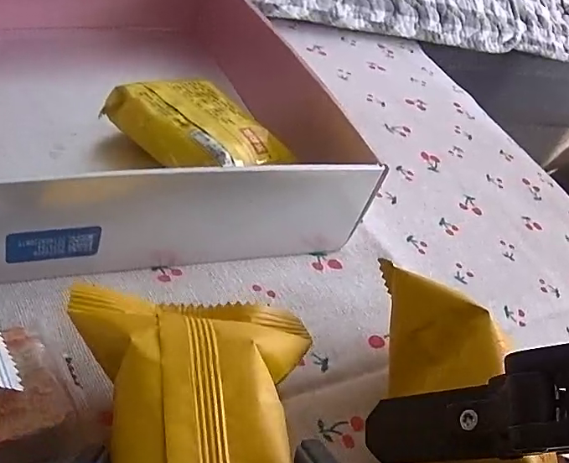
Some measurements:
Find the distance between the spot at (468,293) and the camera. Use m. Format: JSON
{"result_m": 0.275}
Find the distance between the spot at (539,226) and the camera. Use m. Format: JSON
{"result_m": 0.344}
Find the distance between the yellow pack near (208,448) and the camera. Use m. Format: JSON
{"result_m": 0.121}
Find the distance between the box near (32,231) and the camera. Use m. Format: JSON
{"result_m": 0.186}
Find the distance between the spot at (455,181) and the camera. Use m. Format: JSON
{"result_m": 0.345}
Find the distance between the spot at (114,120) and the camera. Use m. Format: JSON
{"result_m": 0.261}
